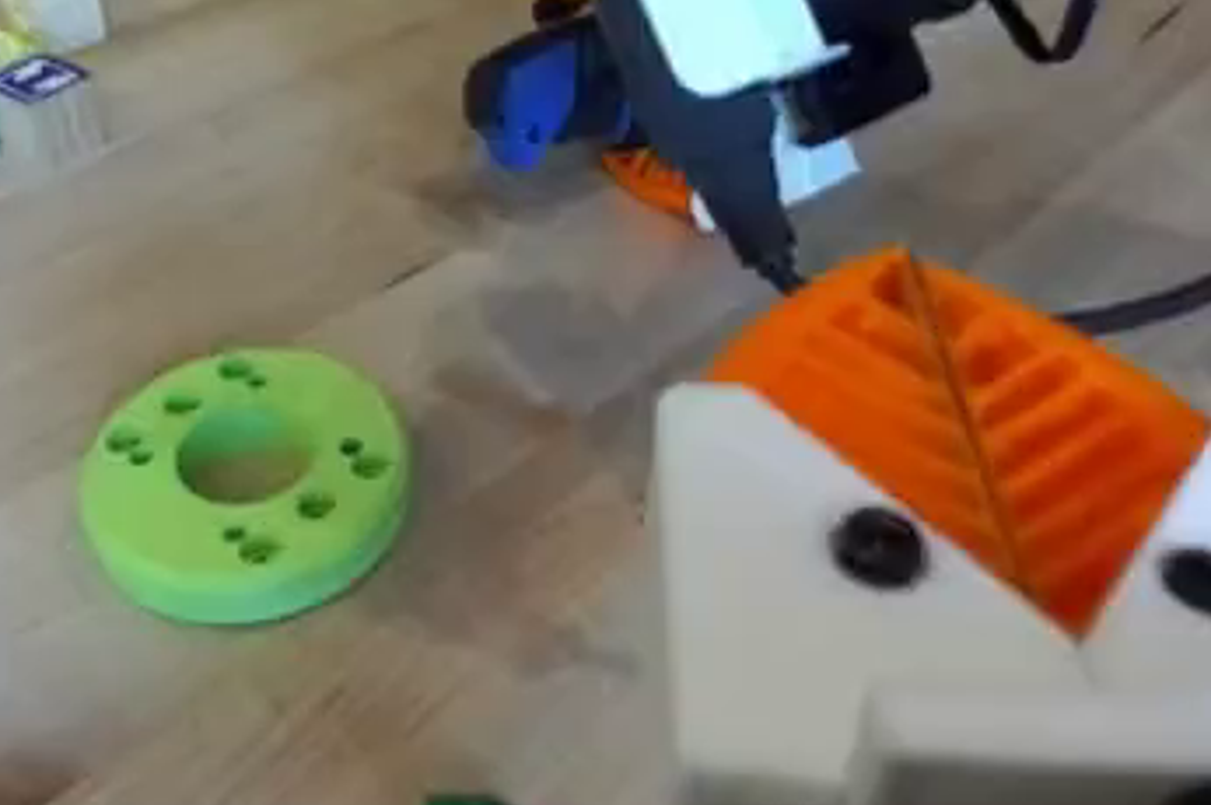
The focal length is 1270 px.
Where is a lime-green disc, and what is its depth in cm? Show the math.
Pixel: (246, 456)
Edge pixels: (82, 486), (407, 486)
Size in pixels = 407 - 82 = 325 px
True size: about 8.9 cm
Distance from the camera = focal length * true size / size in pixels = 1270 * 8.9 / 325 = 34.8 cm
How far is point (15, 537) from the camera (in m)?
0.360
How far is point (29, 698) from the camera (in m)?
0.321
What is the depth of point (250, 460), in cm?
37.7
